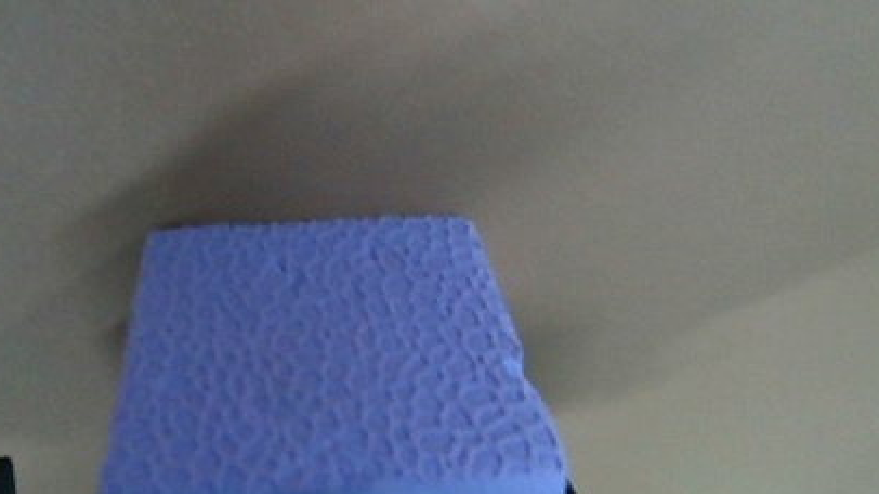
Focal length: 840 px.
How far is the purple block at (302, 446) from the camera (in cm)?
11.2
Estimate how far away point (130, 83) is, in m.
0.136
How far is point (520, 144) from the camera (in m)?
0.148
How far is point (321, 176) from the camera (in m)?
0.148
